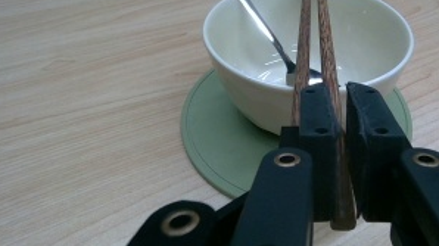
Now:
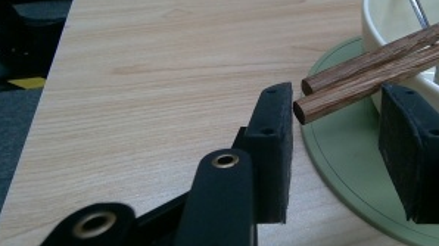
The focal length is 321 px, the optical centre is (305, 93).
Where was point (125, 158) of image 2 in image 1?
[7, 204]
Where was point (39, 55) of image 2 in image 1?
out of view
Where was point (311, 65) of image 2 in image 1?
[191, 87]
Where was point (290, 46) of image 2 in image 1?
[173, 74]
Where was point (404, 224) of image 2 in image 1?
hidden
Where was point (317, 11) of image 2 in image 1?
[198, 40]
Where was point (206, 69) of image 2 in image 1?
[91, 109]
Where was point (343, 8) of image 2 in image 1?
hidden
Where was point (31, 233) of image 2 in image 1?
out of view
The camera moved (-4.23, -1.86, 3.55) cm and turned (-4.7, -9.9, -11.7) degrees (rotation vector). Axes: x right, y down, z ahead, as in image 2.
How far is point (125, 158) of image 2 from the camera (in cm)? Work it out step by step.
In image 1: (7, 204)
Lens distortion: small
Corrected for the turn = (7, 204) rotated by (4.7, 9.9, 11.7) degrees = (89, 115)
Disparity in y = 115 − 158 = -43 px
Pixels from centre = 115 − 93 = 22 px
Depth = (focal length × move down − pixels from centre × move ahead) / disparity = (321 × (-1.86) − 22 × 3.55) / (-43) = (-597.06 − 78.1) / (-43) = -675.16 / (-43) = 15.7 cm
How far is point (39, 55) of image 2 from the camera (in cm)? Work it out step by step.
In image 1: out of view, so can't triangulate
Depth ≈ 98.9 cm
